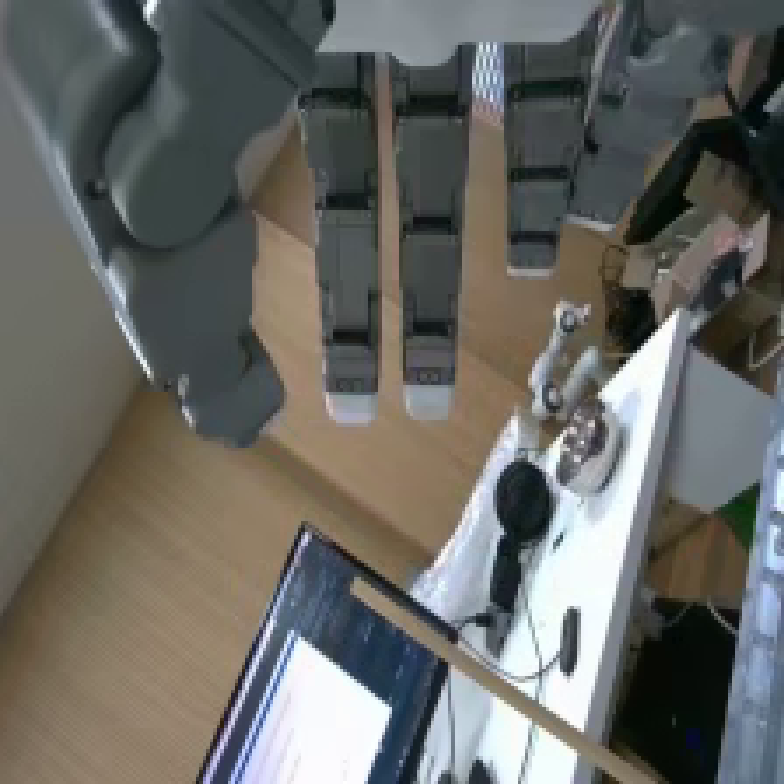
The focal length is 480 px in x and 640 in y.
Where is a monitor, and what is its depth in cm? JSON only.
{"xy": [316, 684], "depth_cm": 83.1}
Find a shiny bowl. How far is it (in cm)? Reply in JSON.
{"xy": [589, 449], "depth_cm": 66.4}
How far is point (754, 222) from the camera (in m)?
1.815
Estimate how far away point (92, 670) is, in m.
2.275
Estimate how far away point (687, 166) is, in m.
1.986
